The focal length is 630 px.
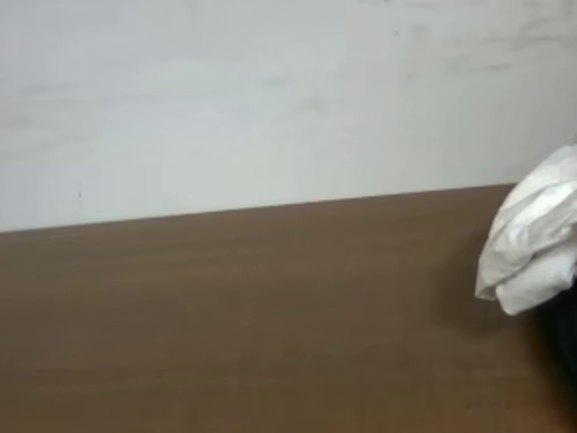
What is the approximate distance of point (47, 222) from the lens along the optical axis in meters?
0.711

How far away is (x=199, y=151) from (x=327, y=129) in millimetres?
133

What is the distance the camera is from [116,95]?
633 mm

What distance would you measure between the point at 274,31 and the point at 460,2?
16.7 centimetres

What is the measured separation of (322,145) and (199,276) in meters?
0.181

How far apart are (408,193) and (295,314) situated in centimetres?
22.4

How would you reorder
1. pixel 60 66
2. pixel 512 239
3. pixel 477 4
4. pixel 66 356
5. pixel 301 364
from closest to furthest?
pixel 512 239 < pixel 301 364 < pixel 66 356 < pixel 477 4 < pixel 60 66

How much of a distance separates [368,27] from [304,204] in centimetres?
18.5

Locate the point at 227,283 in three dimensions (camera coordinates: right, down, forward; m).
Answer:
(-0.050, 0.057, 0.525)

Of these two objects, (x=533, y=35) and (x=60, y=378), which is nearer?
(x=60, y=378)

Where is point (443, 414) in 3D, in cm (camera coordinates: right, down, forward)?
(8.8, 11.3, 34.2)

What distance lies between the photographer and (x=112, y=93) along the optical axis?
633mm

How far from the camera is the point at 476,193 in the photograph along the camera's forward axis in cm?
60.3

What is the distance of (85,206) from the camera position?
69.5 cm

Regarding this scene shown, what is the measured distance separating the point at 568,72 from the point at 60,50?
0.474m

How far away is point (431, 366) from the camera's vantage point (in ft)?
1.249

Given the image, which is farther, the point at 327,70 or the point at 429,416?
the point at 327,70

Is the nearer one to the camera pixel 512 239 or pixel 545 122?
pixel 512 239

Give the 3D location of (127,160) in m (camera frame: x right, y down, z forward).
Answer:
(-0.163, -0.056, 0.662)

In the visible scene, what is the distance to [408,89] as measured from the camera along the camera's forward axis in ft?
1.921

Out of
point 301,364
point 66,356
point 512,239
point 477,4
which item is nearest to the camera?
point 512,239

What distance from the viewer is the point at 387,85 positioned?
58.7cm

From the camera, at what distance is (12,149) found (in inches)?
26.67
